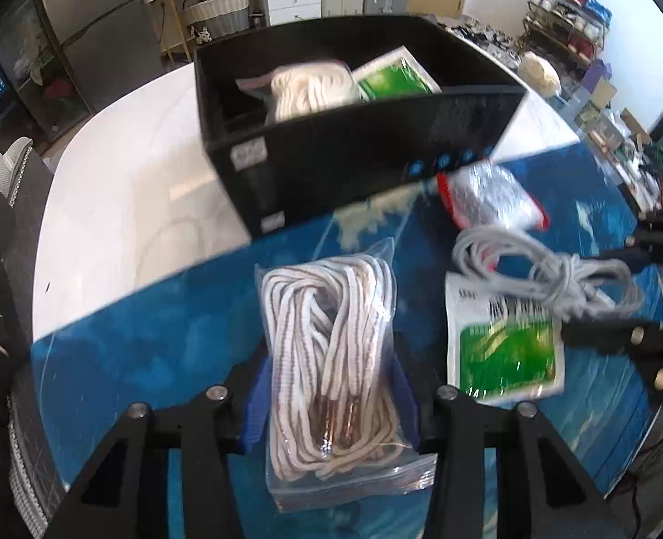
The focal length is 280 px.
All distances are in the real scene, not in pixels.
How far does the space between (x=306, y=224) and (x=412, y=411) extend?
0.338 feet

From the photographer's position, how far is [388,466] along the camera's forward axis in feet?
0.290

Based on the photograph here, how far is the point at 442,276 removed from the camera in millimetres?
134

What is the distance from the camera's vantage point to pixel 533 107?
0.207 metres

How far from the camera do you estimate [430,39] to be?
0.450 ft

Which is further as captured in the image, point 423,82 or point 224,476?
point 423,82

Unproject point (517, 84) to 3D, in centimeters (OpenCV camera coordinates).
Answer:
(10.4, -10.4, 10.4)

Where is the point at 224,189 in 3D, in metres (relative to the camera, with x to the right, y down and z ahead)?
(-0.041, -0.030, 0.098)

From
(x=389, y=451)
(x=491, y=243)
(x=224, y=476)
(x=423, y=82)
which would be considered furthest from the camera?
(x=423, y=82)

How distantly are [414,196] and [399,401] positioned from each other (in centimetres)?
11.0

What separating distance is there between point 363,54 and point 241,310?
19.0cm

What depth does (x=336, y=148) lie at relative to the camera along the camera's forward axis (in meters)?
0.103

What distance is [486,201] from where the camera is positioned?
124 mm

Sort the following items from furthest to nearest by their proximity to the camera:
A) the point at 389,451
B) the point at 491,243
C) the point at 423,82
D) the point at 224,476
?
the point at 423,82 > the point at 491,243 > the point at 389,451 > the point at 224,476

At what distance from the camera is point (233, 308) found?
0.417 ft

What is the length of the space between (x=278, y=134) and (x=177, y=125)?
0.161m

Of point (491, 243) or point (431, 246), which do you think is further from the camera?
point (431, 246)

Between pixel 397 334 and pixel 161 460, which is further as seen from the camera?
pixel 397 334

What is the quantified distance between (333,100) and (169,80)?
0.748ft

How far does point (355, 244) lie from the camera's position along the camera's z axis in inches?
5.49

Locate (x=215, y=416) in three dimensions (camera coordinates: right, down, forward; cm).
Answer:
(-3.3, 4.1, 6.6)

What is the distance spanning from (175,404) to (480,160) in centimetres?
22.8

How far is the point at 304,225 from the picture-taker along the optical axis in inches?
5.64
